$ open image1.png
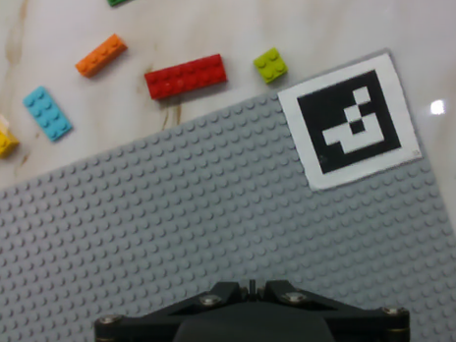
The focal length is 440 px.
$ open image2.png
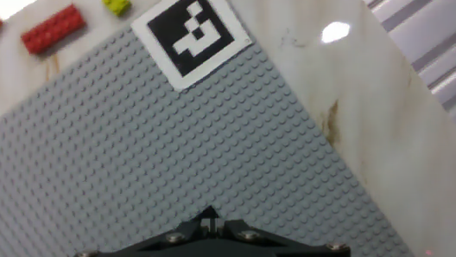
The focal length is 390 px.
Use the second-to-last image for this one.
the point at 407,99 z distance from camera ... 25 cm
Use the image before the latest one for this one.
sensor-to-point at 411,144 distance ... 25 cm
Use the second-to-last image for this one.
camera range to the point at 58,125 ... 28 cm
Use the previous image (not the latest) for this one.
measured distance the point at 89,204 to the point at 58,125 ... 5 cm
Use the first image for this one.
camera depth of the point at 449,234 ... 25 cm
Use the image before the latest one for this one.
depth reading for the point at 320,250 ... 26 cm
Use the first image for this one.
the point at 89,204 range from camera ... 28 cm
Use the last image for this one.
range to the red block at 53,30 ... 30 cm
